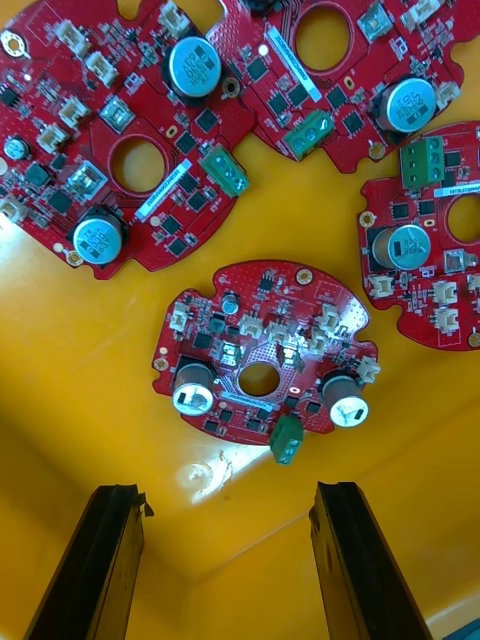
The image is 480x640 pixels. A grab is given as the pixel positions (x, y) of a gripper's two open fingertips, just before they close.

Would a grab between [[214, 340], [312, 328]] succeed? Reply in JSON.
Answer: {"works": false, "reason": "blocked"}

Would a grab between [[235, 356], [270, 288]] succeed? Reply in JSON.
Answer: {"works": true}

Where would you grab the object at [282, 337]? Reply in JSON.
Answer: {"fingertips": [[252, 357], [275, 296]]}

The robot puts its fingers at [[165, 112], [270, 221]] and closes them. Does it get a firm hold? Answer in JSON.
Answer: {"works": false, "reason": "blocked"}

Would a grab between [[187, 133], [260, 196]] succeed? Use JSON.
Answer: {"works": true}

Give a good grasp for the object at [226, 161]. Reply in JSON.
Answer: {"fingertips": [[192, 201], [254, 137]]}

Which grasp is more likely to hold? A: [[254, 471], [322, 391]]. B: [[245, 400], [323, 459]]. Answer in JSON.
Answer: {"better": "B", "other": "blocked"}

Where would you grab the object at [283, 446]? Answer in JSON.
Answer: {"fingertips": [[252, 424], [314, 442]]}

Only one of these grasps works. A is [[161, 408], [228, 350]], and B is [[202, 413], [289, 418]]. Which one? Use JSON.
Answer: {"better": "A", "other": "misses"}

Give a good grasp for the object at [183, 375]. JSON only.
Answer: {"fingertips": [[147, 376], [239, 383]]}

